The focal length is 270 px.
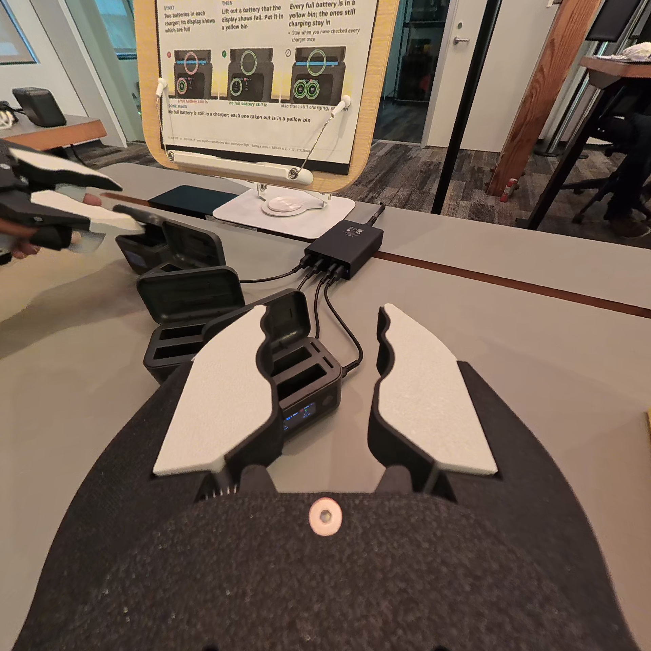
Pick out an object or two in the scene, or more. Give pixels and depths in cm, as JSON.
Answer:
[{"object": "black power hub", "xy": [343, 243], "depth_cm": 36.4}, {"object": "white stand", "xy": [285, 211], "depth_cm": 47.6}]

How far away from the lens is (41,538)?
0.169m

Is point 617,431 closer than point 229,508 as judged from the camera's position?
No

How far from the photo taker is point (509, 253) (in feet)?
1.288

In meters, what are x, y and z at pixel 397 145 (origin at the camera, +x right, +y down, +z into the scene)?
(0.885, -2.211, 3.357)

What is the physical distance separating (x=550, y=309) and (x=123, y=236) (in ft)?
1.683

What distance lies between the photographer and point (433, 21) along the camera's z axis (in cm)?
270.4

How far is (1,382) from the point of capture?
0.819ft

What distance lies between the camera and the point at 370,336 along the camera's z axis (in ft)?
0.930

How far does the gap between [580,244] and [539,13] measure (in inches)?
139.51

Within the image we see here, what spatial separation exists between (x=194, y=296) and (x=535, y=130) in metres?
2.606

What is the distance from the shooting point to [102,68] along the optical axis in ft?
9.985

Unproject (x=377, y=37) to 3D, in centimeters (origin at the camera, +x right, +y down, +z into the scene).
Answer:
(5.1, -28.2, 26.7)

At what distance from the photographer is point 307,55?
29.3cm

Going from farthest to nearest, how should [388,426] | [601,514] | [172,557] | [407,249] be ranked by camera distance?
[407,249] > [601,514] > [388,426] > [172,557]

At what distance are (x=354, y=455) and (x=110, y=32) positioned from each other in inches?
204.22

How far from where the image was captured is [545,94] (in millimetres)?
1744
